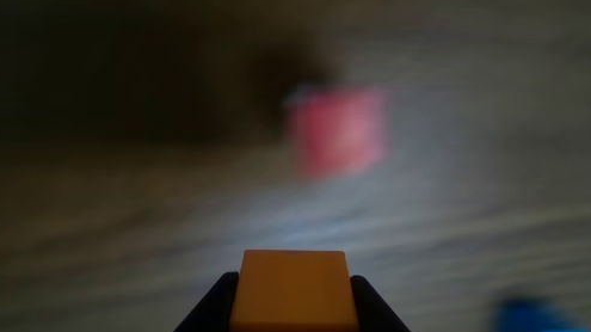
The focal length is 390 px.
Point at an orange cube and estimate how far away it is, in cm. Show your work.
Position in the image: (293, 314)
Opposite edges: (233, 309), (354, 309)
Apparent size = 354 - 233 = 121 px
True size: about 2.4 cm
Depth = focal length * true size / apparent size = 390 * 2.4 / 121 = 7.7 cm
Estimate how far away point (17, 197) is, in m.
0.190
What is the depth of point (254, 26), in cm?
18.1
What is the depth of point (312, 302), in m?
0.078
